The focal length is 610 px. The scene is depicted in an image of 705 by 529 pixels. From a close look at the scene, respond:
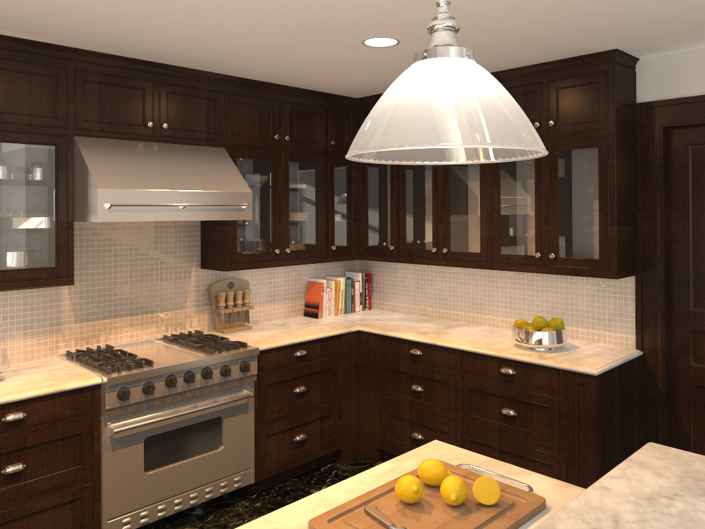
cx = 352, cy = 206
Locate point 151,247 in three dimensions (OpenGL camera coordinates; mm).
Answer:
(-1270, -256, -3834)

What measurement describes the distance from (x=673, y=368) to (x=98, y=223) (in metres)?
3.44

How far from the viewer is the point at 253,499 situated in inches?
143

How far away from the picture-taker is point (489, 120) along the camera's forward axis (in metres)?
0.84

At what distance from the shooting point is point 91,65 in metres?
3.29

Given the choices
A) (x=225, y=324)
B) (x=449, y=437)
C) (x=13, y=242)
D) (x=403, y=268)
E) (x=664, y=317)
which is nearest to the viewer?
(x=13, y=242)

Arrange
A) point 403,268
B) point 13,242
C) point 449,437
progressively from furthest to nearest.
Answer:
point 403,268
point 449,437
point 13,242

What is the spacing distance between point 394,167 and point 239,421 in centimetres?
203

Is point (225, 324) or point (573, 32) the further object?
point (225, 324)

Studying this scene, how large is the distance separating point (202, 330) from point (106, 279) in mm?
761

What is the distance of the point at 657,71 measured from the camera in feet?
11.3

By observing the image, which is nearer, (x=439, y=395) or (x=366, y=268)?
(x=439, y=395)

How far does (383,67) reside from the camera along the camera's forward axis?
371cm

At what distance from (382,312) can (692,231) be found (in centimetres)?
231

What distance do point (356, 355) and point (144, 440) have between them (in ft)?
5.17

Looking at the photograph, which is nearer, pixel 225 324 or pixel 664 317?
pixel 664 317

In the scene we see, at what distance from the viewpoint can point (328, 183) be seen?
4501 mm

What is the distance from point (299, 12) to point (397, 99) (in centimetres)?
192

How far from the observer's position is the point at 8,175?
9.85ft

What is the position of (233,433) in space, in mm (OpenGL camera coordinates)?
(-689, -1313, -3525)

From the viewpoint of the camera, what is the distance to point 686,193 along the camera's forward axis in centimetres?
341

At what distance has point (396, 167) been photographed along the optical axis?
14.6ft

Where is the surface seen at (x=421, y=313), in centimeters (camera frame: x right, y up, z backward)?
(52, -82, -466)
